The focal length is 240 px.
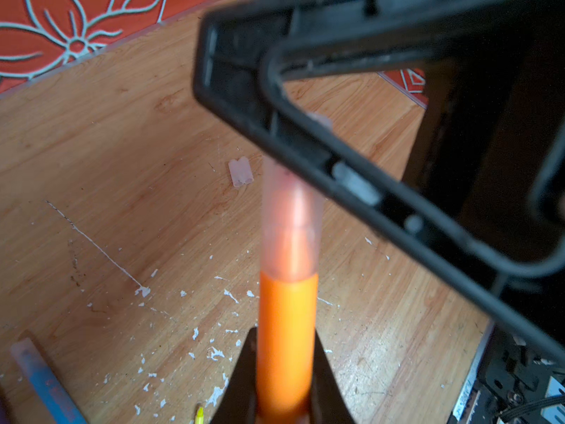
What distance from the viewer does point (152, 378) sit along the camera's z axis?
0.836ft

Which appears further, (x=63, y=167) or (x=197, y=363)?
(x=63, y=167)

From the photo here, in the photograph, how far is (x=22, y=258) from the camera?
0.27 meters

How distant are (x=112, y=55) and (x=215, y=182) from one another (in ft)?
0.98

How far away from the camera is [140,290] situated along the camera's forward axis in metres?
0.28

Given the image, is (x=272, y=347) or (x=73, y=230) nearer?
(x=272, y=347)

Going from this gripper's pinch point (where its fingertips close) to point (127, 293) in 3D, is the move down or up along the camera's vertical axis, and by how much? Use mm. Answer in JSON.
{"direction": "down", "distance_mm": 41}

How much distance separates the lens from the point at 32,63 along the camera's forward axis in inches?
14.51

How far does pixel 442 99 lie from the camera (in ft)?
0.22

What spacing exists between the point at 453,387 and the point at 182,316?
0.33 m

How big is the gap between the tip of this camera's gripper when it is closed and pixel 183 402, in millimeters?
231

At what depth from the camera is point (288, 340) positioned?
62 mm

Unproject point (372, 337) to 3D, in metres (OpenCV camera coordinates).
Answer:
(0.111, 0.145, 0.303)

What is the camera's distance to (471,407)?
0.29 metres

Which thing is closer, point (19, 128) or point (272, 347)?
point (272, 347)

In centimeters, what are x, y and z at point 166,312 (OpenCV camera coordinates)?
(-13.5, 10.9, 27.8)

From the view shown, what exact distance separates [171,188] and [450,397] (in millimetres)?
428

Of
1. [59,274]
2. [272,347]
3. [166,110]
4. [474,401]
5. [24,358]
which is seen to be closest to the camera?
[272,347]

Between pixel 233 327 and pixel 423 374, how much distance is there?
0.769 ft

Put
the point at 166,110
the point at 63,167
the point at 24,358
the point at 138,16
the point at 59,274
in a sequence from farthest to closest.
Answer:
the point at 138,16 → the point at 166,110 → the point at 63,167 → the point at 59,274 → the point at 24,358

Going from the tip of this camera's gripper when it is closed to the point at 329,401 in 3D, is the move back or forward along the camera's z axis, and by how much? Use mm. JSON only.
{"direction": "back", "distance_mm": 30}

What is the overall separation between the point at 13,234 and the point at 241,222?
27.4 cm

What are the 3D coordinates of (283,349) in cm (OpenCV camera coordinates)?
(0.0, 3.3, 6.3)

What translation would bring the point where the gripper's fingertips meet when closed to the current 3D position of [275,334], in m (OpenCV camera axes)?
(0.001, -0.018, -0.033)

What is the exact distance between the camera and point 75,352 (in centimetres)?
25.2

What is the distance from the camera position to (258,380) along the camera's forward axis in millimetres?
68

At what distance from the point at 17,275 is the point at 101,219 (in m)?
0.10
